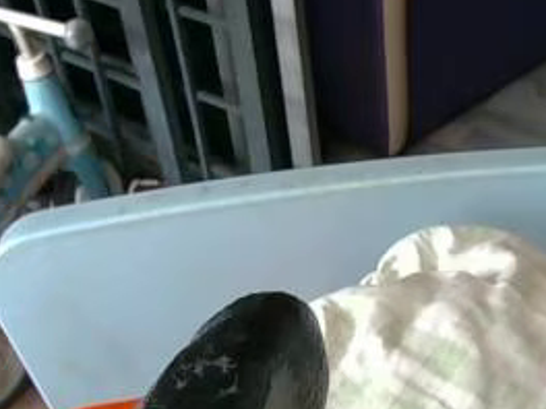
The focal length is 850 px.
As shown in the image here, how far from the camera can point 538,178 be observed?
419 mm

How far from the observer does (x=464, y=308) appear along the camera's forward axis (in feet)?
0.937

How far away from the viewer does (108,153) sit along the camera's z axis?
1413 mm

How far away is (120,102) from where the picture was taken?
4.540ft

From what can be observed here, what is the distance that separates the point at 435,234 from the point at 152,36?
93.6 cm

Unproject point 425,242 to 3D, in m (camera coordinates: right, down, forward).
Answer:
(0.066, 0.016, 0.360)

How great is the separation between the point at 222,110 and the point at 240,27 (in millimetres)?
153

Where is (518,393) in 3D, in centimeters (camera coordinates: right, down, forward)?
(7.5, 5.9, 25.0)

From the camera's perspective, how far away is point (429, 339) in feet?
0.902

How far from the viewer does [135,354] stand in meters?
0.455

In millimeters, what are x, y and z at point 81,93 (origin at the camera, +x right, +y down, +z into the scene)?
(-294, -171, 1423)

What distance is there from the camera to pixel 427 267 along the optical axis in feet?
1.153

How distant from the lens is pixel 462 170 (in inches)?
16.58

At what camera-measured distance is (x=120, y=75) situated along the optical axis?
1328 mm

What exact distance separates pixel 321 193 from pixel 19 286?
0.156 metres

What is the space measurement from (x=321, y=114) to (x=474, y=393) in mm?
1219
